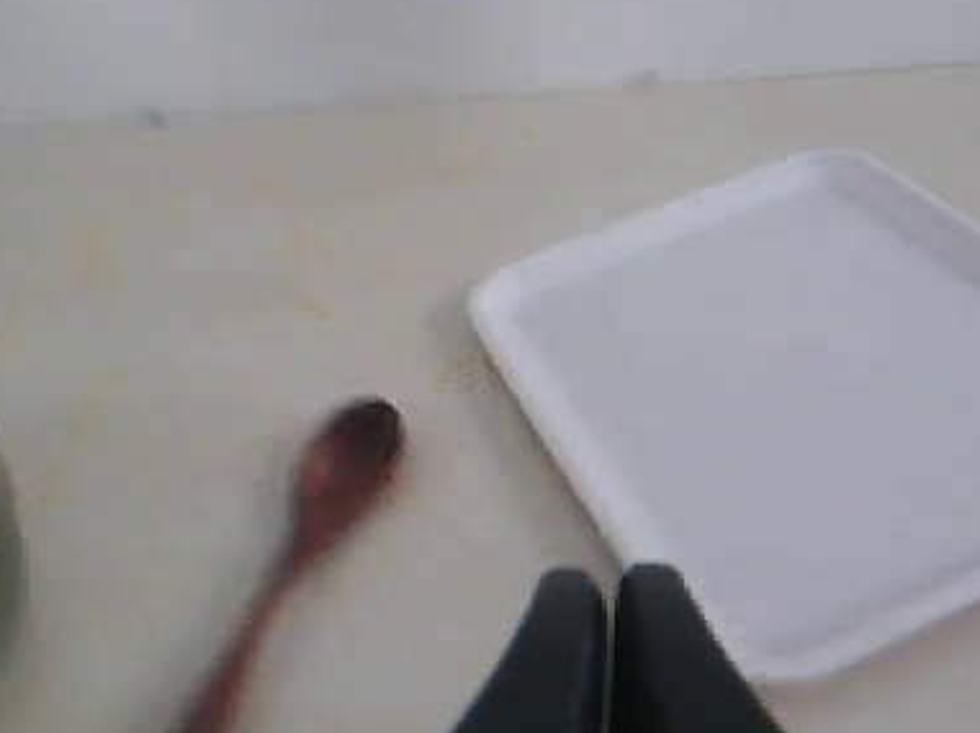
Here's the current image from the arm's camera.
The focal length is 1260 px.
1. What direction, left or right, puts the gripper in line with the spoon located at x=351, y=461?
left
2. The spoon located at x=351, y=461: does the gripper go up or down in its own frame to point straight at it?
down
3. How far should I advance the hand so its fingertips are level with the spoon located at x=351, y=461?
around 31.0 cm
